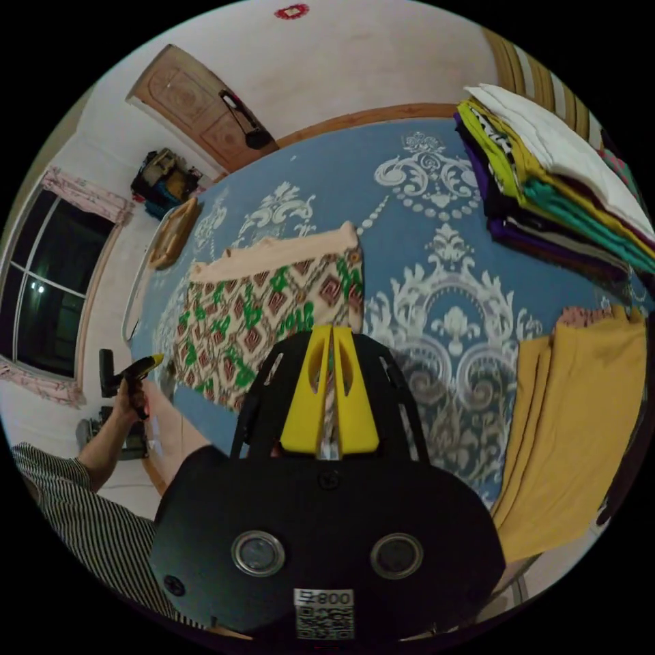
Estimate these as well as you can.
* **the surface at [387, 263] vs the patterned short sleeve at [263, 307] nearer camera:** The surface at [387, 263]
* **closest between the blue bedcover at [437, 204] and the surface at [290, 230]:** The blue bedcover at [437, 204]
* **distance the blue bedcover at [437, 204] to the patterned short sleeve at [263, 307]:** 49.0 centimetres
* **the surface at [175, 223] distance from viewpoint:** 90.8 centimetres
